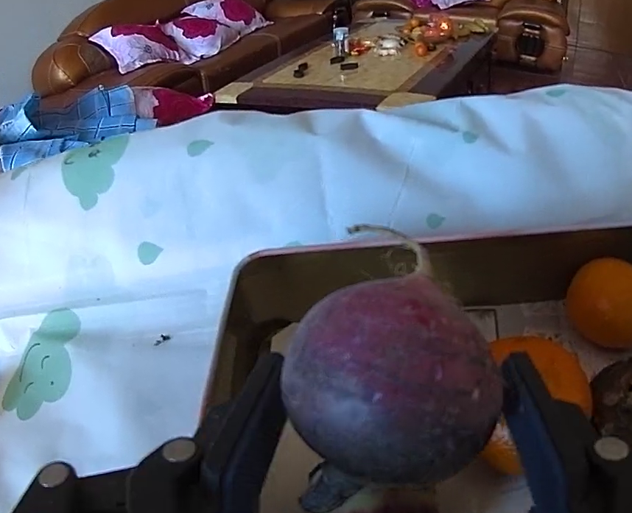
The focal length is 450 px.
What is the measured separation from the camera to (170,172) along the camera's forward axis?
223 millimetres

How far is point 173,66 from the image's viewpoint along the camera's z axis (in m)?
1.930

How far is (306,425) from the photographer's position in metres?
0.084

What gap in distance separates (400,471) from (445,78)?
4.962 feet

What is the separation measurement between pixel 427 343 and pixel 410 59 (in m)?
1.691

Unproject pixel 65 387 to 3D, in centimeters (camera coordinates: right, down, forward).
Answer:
(-12.4, 6.2, 18.9)

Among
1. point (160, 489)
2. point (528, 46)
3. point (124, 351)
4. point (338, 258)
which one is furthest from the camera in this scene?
point (528, 46)

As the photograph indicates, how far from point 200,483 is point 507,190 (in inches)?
7.54

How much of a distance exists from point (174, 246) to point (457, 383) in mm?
175

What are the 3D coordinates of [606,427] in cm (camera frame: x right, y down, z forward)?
(9.1, 5.7, 11.6)

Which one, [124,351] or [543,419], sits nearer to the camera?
[543,419]

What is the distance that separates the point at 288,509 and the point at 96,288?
15.2cm

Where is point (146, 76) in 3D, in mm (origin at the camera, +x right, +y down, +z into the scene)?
(-780, -780, 1802)

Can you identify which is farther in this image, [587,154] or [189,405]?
[587,154]

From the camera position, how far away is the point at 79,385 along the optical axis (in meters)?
0.189

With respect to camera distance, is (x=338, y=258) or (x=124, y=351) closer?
(x=338, y=258)

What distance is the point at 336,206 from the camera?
0.214 metres

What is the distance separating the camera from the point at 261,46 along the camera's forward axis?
238.0 cm

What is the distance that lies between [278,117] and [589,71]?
142.67 inches

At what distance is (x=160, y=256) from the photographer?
22.1 cm

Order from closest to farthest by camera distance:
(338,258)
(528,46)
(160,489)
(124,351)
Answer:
(160,489) → (338,258) → (124,351) → (528,46)

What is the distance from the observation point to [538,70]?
8.591ft

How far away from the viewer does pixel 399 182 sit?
214 millimetres
